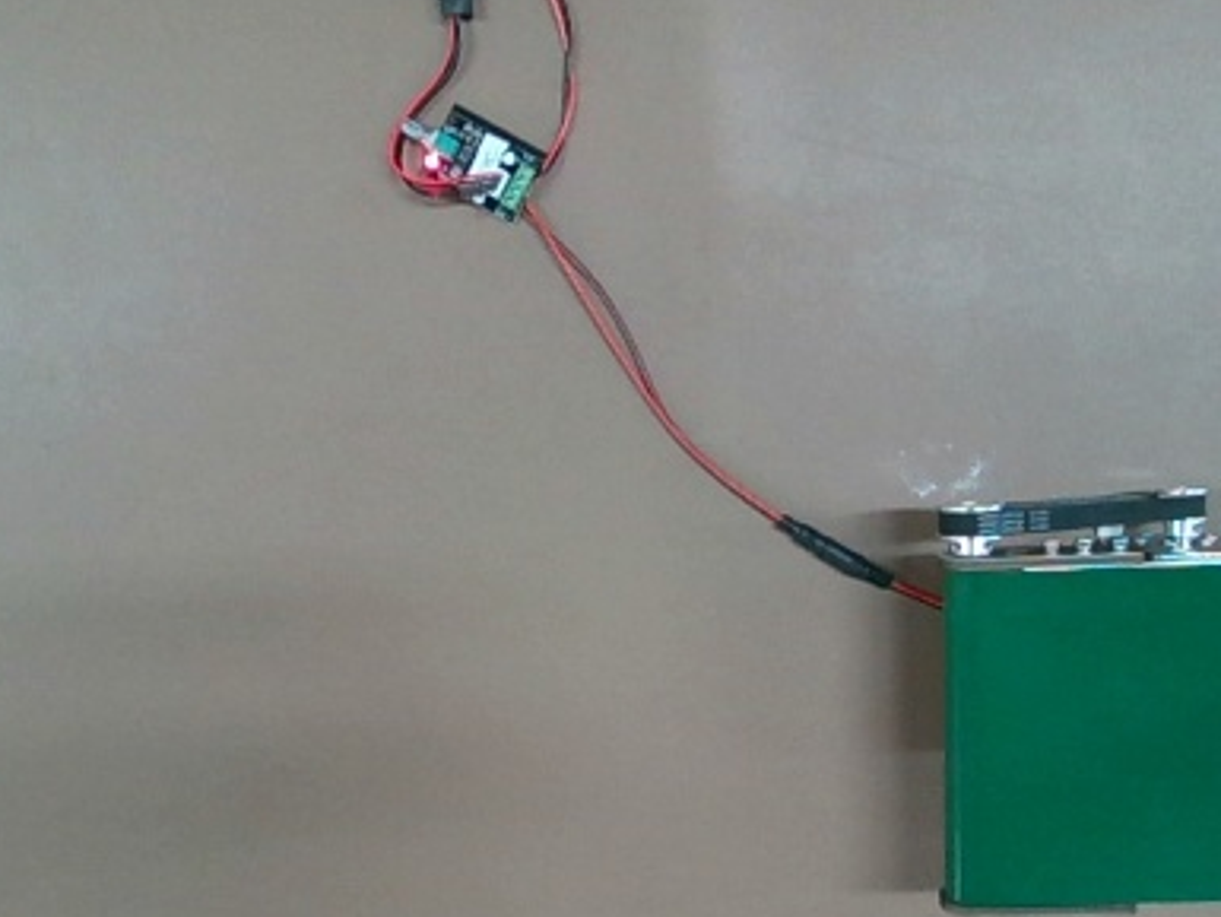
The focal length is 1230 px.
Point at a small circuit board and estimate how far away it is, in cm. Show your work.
Location: (470, 147)
Edges: (432, 136), (529, 189)
Apparent size = sqrt((529 - 432)**2 + (189 - 136)**2) = 111 px
Real size ~ 5.0 cm
Distance = focal length * real size / apparent size = 1230 * 5.0 / 111 = 55.4 cm
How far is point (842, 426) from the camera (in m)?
0.578
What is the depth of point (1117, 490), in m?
0.575
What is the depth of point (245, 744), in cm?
61.5
